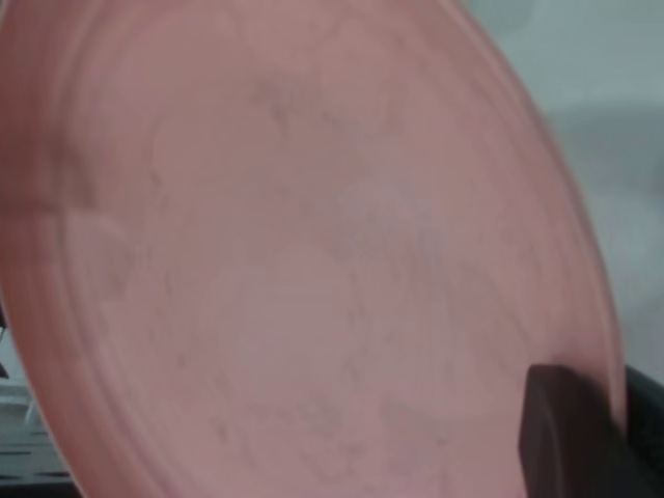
Q1. does the spot at pixel (660, 315) exceed 0.5 meters in distance from the camera
A: No
B: Yes
A1. A

Q2. From this vantage point, how far off is the spot at pixel (621, 60)?
A: 0.152 meters
B: 0.391 meters
C: 0.244 meters
D: 0.626 meters
A2. C

Q3. Of the spot at pixel (656, 215) and the spot at pixel (574, 31), which sits deeper in the scene?
A: the spot at pixel (656, 215)
B: the spot at pixel (574, 31)
A3. B

Q4. distance from camera to the spot at pixel (604, 64)?
A: 0.540 meters
B: 0.250 meters
A4. B

Q5. Using depth, how far is the spot at pixel (596, 189) from the spot at pixel (660, 315)?
A: 0.054 meters
B: 0.107 meters
A5. A

Q6. I'd like the distance from the camera to the spot at pixel (596, 189).
A: 0.074 meters
B: 0.164 meters
C: 0.244 meters
D: 0.110 meters
A6. C

Q7. The spot at pixel (633, 224) — depth?
A: 0.058 meters
B: 0.116 meters
C: 0.231 meters
A7. C

